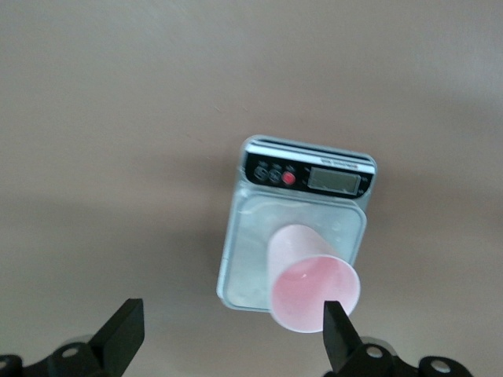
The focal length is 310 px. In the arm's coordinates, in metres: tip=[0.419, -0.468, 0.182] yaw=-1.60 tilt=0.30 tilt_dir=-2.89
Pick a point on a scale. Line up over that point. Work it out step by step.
Scale: pixel (291, 182)
Where the gripper would land: (229, 185)
Error right in the picture ≈ 0.065 m
Error up in the picture ≈ 0.008 m
Picture right, in the arm's axes = (cos(yaw), sin(yaw)) = (cos(-1.60), sin(-1.60)) = (-0.029, -1.000)
Picture up, in the arm's axes = (-sin(yaw), cos(yaw)) = (1.000, -0.029)
Move = error right × picture right + error up × picture up = 0.065 × (-0.029, -1.000) + 0.008 × (1.000, -0.029) = (0.006, -0.065) m
New position = tip + move = (0.419, -0.468) + (0.006, -0.065) = (0.425, -0.533) m
Distance to move = √(0.006² + (-0.065)²) = 0.065 m
Lined up to begin with (within 0.02 m)? 0.065 ≥ 0.02, so no
